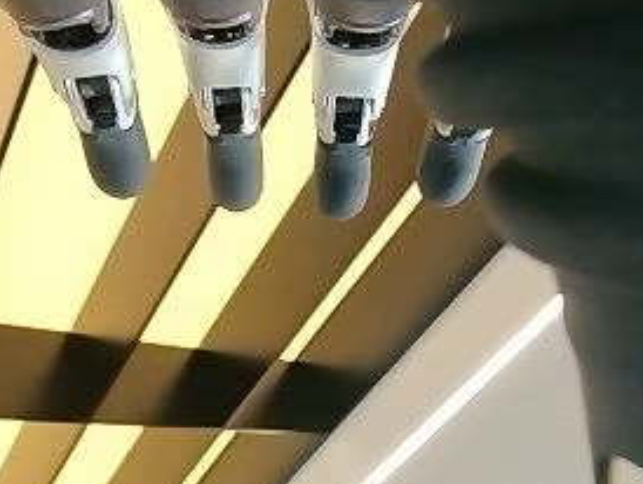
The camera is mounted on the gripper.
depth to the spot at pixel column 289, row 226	79.0 cm
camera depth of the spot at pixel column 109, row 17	12.1 cm
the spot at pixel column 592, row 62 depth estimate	6.3 cm
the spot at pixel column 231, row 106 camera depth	17.1 cm
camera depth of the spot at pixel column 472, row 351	85.5 cm
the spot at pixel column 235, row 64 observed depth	15.8 cm
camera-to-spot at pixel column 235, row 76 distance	16.3 cm
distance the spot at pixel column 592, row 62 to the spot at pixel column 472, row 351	81.9 cm
